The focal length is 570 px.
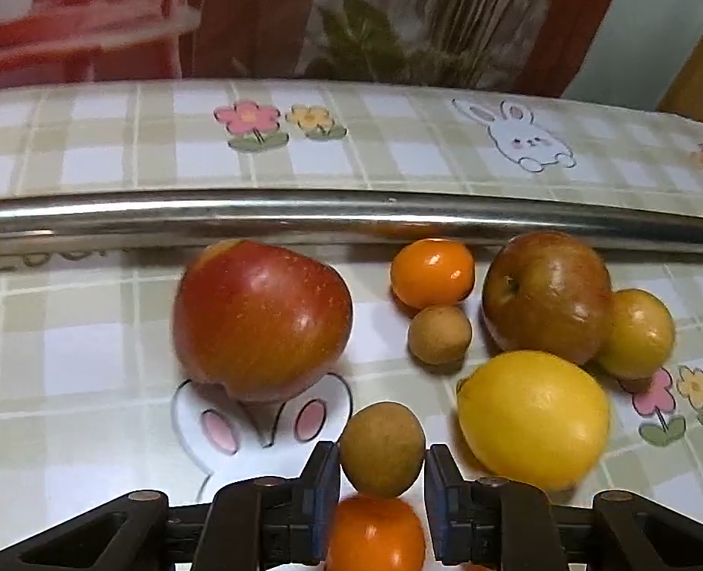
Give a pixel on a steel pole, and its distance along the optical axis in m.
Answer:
(314, 218), 0.259 m

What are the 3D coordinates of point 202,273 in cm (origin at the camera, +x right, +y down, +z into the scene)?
(-5.1, -0.4, 19.1)

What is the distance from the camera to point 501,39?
0.612 meters

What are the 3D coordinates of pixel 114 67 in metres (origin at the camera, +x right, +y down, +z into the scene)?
(-0.230, -0.212, 0.490)

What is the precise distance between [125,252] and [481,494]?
20.3 cm

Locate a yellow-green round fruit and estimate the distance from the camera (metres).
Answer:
(637, 334), 0.243 metres

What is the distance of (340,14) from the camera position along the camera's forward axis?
535 mm

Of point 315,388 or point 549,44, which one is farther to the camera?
point 549,44

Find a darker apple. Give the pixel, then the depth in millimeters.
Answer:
[546,294], 229 millimeters

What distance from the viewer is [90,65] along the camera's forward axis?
47.7 cm

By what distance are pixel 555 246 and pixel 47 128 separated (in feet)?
0.937

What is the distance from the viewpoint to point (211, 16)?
1.611 feet

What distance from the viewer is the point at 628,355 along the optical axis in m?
0.247

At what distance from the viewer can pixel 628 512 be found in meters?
0.082

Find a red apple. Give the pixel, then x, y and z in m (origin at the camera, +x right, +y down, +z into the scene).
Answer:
[261,321], at (-0.030, 0.012, 0.187)

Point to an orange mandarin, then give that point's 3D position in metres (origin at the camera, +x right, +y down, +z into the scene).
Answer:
(375, 549), at (0.007, 0.084, 0.168)

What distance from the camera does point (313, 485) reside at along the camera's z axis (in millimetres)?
112

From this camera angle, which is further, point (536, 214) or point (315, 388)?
point (536, 214)

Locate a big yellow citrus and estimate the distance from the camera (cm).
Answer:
(534, 420), 19.2 cm

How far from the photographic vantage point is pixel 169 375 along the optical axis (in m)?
0.217

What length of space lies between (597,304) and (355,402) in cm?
11.2

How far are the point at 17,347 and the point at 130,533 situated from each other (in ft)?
0.544
